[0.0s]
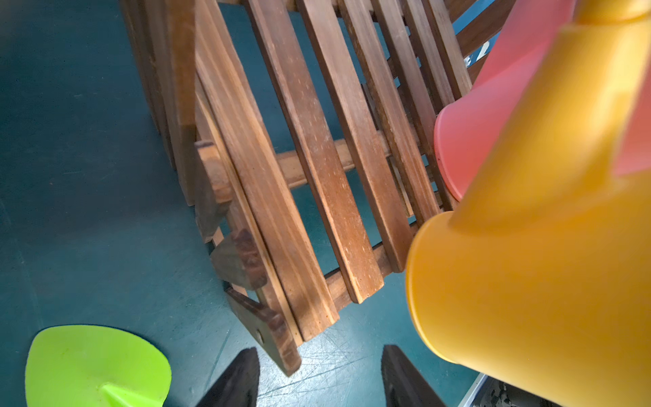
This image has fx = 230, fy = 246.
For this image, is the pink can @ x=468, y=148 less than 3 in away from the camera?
no

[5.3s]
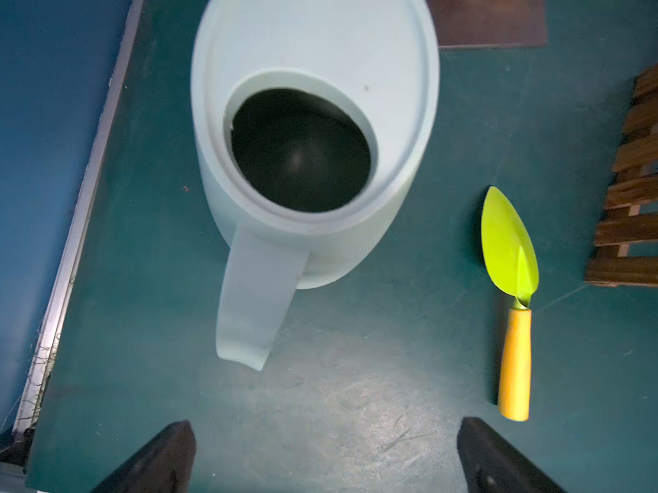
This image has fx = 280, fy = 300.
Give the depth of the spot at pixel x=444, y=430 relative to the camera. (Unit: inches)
10.5 in

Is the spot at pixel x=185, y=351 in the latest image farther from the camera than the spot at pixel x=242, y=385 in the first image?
yes

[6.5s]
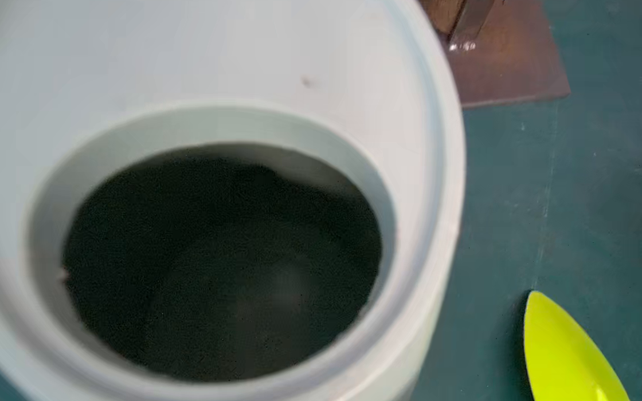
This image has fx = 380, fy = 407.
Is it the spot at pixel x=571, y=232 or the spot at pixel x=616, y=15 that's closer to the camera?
the spot at pixel x=571, y=232

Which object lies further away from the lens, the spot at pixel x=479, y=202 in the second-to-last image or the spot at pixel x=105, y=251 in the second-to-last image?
the spot at pixel x=479, y=202 in the second-to-last image

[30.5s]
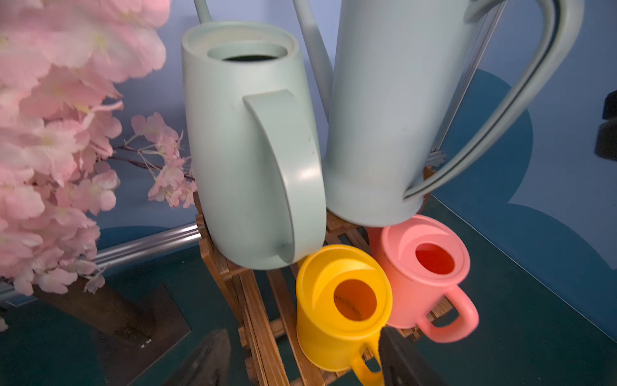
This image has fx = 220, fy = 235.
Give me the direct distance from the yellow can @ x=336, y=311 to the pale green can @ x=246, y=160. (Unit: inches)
5.6 in

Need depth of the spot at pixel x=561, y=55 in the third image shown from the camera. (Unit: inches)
11.6 in

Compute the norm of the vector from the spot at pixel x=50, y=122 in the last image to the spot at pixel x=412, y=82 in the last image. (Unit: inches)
9.2 in

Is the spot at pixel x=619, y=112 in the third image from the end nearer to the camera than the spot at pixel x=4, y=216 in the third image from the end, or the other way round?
the spot at pixel x=4, y=216 in the third image from the end

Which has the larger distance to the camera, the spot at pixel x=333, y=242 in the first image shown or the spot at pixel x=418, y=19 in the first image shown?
the spot at pixel x=418, y=19 in the first image shown

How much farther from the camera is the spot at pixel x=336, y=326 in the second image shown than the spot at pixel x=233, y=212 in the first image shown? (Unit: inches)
5.9 in

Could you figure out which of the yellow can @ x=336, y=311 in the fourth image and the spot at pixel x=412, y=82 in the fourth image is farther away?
the yellow can @ x=336, y=311 in the fourth image

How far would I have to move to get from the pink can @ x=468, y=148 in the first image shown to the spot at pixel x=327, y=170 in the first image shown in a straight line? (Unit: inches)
4.6 in

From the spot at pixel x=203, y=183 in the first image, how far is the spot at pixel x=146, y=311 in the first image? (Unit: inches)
6.8 in

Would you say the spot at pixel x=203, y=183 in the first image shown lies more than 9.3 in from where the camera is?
no

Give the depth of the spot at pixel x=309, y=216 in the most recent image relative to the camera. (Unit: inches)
4.6 in

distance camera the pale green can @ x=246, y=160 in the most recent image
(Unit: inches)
5.9 in

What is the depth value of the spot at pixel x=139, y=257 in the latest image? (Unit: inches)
18.3 in

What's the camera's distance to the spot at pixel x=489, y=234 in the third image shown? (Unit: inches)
9.4 in

